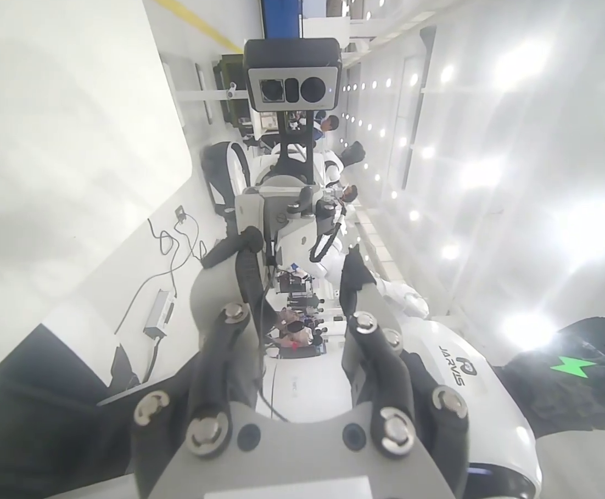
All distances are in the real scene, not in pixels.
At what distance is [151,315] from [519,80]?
492.8 cm

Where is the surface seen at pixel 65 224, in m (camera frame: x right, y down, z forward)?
(-0.288, -0.028, 0.308)

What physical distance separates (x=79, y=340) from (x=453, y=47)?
6.147 meters

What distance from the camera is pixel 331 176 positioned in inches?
93.93

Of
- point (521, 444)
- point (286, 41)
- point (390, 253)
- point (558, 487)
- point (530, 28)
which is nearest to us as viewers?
point (286, 41)

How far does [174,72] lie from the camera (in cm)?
195.7

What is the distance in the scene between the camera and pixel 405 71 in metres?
5.569

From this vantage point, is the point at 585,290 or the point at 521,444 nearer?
the point at 521,444

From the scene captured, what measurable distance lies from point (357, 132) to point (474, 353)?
7289 millimetres

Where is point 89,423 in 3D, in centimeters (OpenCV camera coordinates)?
(-51.8, 42.8, 58.7)

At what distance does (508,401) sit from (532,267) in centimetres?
383.4

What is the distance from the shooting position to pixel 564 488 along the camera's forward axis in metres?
2.492

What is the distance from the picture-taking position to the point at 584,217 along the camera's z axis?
2.616 meters

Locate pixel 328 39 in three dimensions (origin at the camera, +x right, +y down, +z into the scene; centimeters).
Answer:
(1.8, -14.0, 17.3)

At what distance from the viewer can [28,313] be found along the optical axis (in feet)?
0.850

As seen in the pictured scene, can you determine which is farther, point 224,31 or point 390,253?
point 390,253

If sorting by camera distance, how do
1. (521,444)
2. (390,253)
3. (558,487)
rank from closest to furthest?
(521,444) → (558,487) → (390,253)

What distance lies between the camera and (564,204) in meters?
2.790

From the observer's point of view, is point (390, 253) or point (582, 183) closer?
point (582, 183)

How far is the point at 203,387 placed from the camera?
0.213 ft

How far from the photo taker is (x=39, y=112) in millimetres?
294

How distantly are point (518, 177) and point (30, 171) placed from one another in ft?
14.780

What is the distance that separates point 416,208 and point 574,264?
3000 mm
